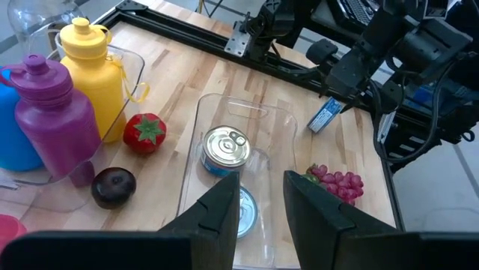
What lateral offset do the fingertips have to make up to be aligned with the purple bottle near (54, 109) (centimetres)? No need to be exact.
21 left
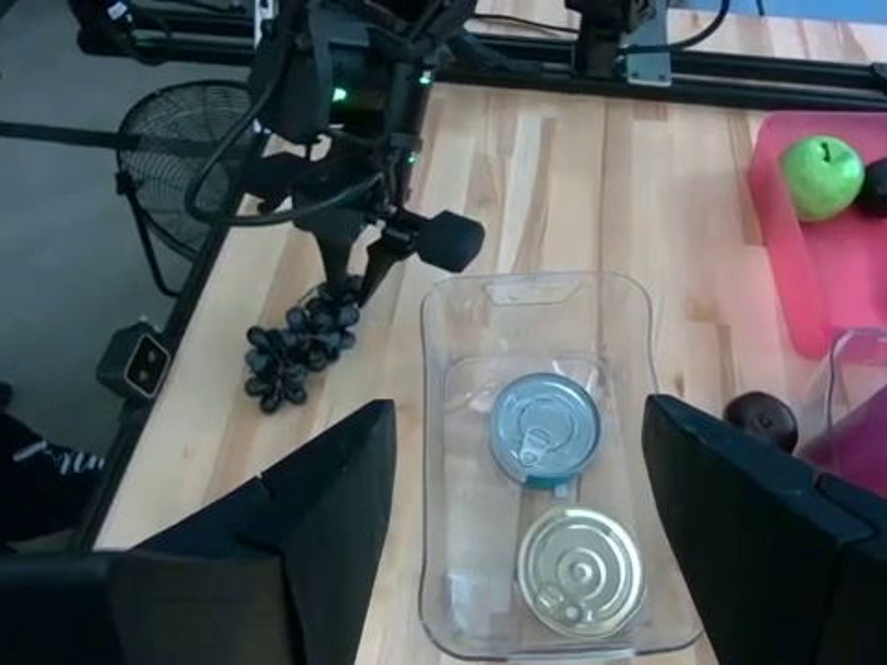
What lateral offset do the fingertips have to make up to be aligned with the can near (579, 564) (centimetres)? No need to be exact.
6 right
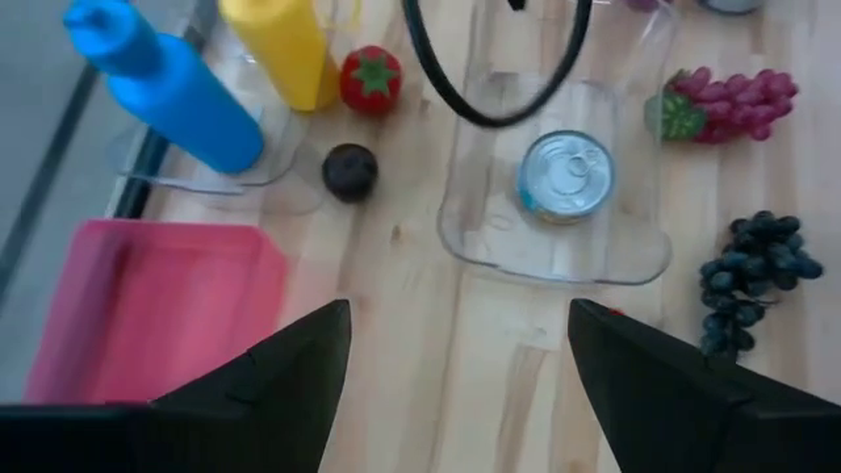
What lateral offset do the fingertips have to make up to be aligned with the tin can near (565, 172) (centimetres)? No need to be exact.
12 right
